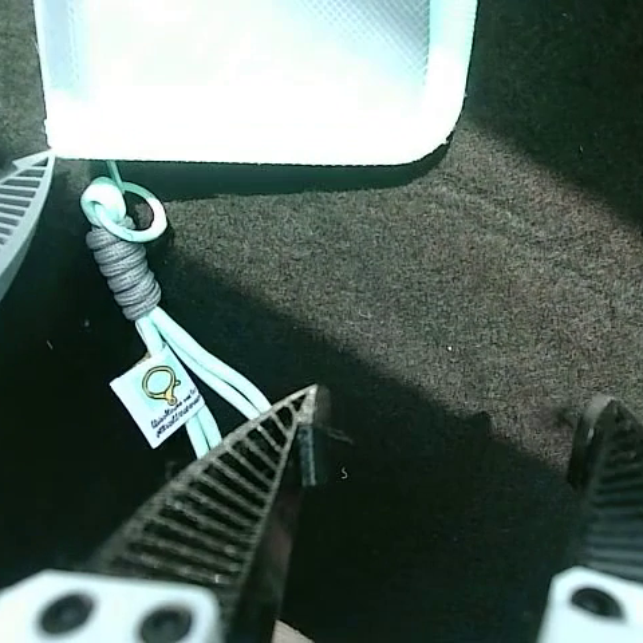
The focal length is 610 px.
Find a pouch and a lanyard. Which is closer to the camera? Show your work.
Pouch: pixel (251, 67), depth: about 19.9 cm
Lanyard: pixel (192, 397), depth: about 23.8 cm
Comparison: 19.9 < 23.8
Closer: pouch
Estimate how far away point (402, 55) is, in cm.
19.9
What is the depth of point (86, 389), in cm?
23.8
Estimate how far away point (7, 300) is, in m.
0.226
